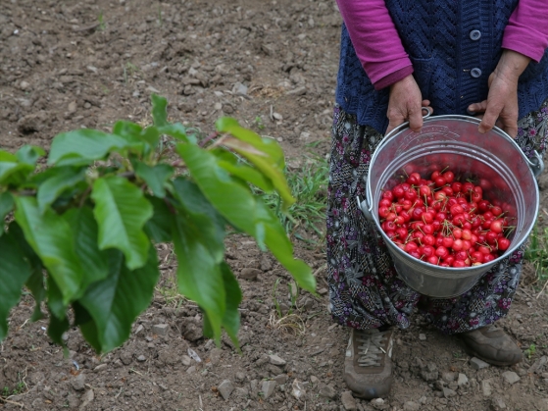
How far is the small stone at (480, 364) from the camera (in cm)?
243.6
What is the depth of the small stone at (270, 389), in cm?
229.1
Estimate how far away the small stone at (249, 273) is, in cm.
269.1
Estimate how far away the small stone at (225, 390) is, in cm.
225.8
